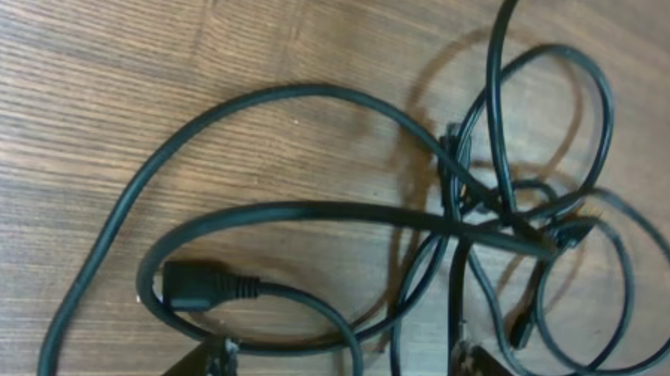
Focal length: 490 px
Operator: From the camera, how far is the spot at [163, 64]?
Robot: Looking through the camera, the spot at [163, 64] is about 19 cm away.
Operator: depth from camera for the spot at [323, 239]
Robot: The photo places the spot at [323, 239] at a depth of 24 cm.
Operator: how far away is the spot at [163, 369] from the camera in this shot
Robot: From where the picture was taken, the spot at [163, 369] is about 23 cm away.
Operator: How much is the distance from the spot at [323, 239] to the spot at [179, 263]?
Robot: The distance of the spot at [323, 239] from the spot at [179, 263] is about 7 cm.
